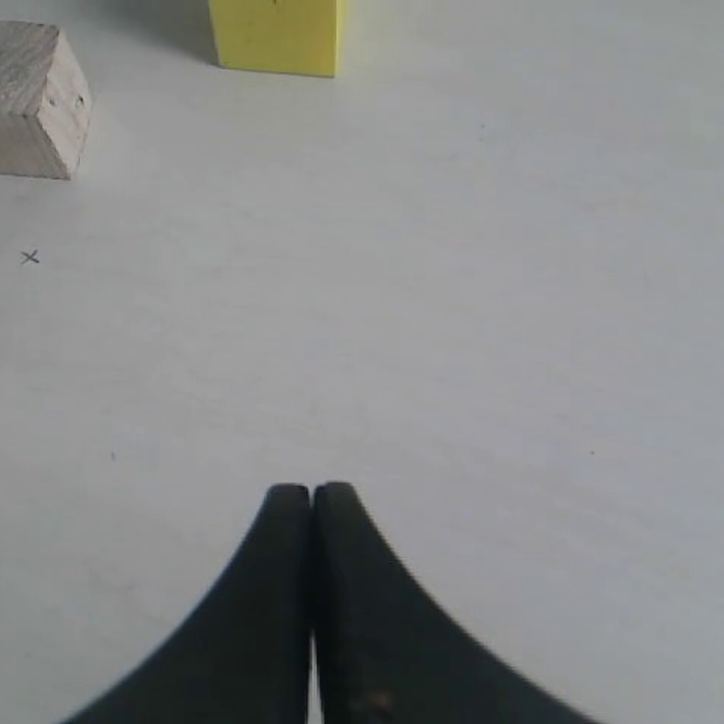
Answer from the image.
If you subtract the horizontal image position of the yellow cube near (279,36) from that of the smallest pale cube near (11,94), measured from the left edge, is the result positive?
no
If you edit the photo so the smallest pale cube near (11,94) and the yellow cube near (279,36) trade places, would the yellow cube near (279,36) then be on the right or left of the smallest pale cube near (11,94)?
left
